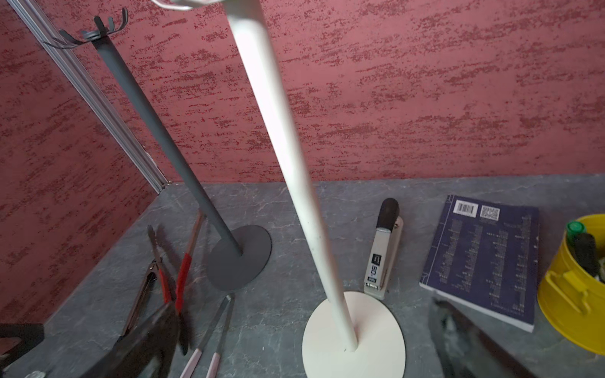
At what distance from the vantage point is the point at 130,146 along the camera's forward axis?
0.76 metres

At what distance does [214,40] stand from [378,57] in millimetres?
307

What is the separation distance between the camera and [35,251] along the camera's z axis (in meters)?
0.60

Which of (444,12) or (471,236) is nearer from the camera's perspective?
(444,12)

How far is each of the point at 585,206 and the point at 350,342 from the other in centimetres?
42.4

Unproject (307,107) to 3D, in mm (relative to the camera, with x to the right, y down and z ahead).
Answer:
(9, -156, 516)

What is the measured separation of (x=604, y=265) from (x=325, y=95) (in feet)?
1.36

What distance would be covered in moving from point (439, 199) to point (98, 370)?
53.5 cm

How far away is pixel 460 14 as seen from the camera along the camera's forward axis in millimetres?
346

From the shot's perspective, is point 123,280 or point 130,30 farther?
point 123,280

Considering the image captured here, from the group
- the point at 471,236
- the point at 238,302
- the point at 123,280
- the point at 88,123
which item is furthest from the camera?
the point at 88,123

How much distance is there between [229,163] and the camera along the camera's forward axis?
71.3cm

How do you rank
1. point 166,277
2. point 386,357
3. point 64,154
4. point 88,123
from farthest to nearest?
point 88,123
point 64,154
point 166,277
point 386,357

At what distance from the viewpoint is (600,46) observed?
0.33 metres

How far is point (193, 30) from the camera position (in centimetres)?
47.5

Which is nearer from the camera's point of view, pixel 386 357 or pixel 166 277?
pixel 386 357

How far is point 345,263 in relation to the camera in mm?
462

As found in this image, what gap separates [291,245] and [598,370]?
16.52 inches

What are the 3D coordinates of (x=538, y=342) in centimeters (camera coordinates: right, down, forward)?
(28.2, 17.0, 32.1)

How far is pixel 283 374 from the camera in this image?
1.221 feet

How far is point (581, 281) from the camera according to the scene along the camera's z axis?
0.849ft

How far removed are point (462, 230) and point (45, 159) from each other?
0.90m

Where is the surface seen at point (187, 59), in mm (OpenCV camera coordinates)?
(-242, -255, 524)
